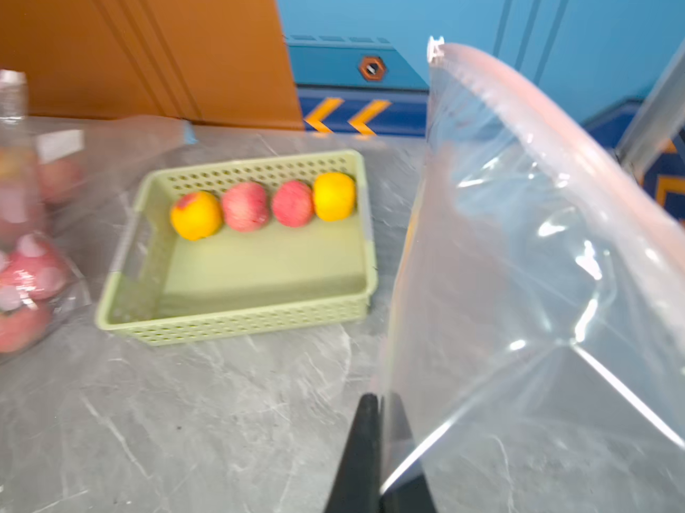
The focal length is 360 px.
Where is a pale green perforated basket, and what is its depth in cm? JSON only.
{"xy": [273, 278], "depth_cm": 48.0}
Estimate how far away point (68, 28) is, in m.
0.565
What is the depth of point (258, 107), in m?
0.650
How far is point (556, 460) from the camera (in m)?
0.362
